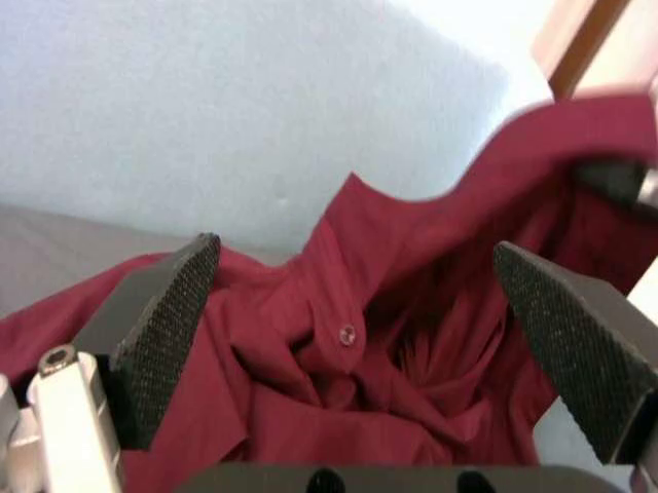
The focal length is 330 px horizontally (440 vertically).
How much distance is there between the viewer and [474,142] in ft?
1.905

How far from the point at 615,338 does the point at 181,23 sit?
46.2 centimetres

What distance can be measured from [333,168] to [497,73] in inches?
11.48

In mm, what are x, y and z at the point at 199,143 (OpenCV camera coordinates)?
(-180, -115, 472)

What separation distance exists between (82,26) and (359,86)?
1.145 feet

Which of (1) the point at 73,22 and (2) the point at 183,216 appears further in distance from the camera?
(2) the point at 183,216

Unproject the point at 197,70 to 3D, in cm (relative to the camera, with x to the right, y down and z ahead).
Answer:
(-16.7, -17.6, 42.9)

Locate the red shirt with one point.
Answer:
(350, 358)

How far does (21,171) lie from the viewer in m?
0.430

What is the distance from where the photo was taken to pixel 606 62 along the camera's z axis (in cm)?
72.6

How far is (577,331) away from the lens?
0.086 m

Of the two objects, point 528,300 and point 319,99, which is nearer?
point 528,300

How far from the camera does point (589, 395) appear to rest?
0.274 ft

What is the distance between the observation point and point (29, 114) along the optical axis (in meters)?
0.403

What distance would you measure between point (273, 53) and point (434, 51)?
24.1cm

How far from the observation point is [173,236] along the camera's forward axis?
0.516m

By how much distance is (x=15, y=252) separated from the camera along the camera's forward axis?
1.249ft
